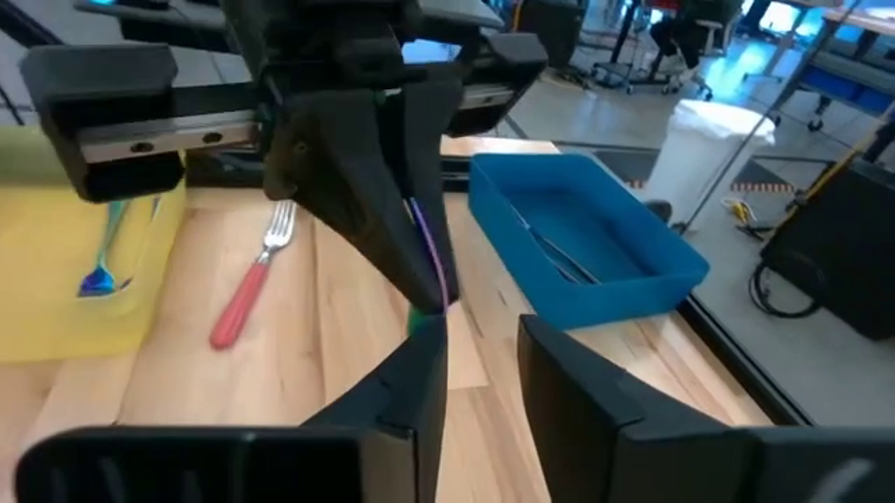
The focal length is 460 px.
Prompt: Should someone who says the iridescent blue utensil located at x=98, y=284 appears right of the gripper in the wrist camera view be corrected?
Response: yes

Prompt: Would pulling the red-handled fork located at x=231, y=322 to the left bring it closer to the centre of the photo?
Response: no

